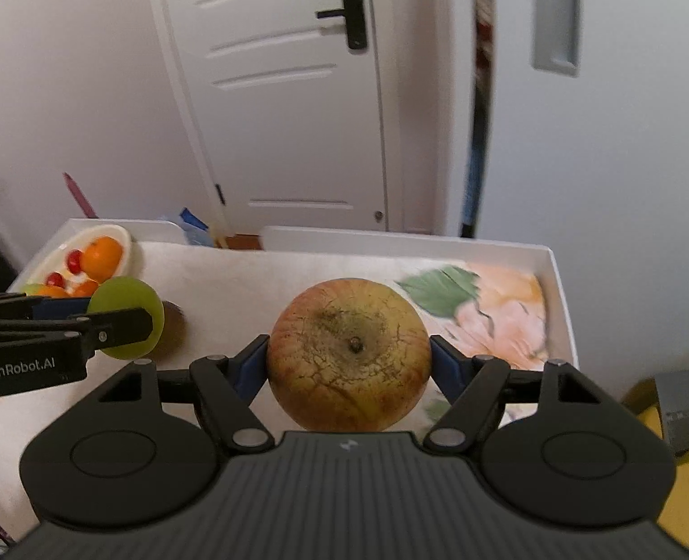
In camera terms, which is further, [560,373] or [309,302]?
[309,302]

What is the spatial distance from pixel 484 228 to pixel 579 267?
0.148m

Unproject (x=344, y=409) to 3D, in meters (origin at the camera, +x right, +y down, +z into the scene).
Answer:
(0.000, 0.042, 0.104)

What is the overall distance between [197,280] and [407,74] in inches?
36.29

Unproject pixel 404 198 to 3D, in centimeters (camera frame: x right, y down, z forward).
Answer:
(23.2, -31.1, 124.8)

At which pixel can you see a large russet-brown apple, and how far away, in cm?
(349, 352), 11.0 cm

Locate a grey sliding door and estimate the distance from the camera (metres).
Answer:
(613,118), 0.210 metres

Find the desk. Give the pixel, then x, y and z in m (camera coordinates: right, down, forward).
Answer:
[235, 272], at (-0.109, -0.007, 0.325)

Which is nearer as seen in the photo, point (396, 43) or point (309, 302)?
point (309, 302)

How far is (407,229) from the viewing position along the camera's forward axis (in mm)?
1360

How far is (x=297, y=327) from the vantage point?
115 mm

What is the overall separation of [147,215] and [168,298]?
1005mm

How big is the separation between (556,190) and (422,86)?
0.810 meters

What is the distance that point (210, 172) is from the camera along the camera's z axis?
4.451 feet

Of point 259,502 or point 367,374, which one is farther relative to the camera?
point 367,374

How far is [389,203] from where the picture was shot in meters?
1.279

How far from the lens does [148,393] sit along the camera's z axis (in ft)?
0.223

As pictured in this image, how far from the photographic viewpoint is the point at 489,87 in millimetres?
238

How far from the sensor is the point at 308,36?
2.810ft

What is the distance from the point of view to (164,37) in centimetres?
88.5
